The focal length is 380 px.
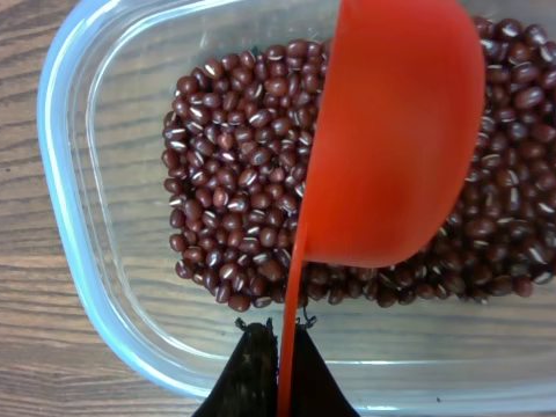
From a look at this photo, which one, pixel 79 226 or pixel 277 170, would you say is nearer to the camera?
pixel 79 226

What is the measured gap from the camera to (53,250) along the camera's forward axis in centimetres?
19.5

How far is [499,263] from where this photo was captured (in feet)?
0.390

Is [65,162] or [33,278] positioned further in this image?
[33,278]

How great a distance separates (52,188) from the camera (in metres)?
0.100

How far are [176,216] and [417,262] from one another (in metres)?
0.086

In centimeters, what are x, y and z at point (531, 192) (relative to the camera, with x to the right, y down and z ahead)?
(8.0, -0.5, 11.6)

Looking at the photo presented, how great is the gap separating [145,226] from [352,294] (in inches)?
4.16

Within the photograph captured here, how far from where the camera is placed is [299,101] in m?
0.123

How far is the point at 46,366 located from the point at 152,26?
19.4cm

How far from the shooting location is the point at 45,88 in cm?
9.2

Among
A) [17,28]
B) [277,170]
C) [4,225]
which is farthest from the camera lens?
[4,225]

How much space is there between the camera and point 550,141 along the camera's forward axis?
0.115 m

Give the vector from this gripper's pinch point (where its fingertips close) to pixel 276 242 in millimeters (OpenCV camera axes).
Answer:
(-2, -23, 37)

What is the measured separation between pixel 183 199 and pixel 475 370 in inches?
5.97

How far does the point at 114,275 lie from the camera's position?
0.630 ft

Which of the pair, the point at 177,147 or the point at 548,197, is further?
the point at 177,147

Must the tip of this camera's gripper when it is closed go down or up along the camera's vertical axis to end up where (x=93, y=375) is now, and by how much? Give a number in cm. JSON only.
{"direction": "down", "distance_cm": 6.0}

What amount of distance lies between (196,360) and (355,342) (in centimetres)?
8.3

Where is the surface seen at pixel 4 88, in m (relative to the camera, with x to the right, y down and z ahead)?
(-0.128, -0.056, 0.177)

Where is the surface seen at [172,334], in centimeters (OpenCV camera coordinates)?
(-5.5, 6.5, 19.5)

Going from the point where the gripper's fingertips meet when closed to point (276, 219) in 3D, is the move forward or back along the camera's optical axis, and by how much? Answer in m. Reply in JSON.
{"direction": "forward", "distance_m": 0.036}

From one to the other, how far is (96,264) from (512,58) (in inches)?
5.45

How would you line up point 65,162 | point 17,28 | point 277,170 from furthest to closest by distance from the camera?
1. point 17,28
2. point 277,170
3. point 65,162

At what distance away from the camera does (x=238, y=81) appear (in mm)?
128

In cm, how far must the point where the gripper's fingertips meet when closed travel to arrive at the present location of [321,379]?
3.1

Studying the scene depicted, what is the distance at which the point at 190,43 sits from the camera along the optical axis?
156mm
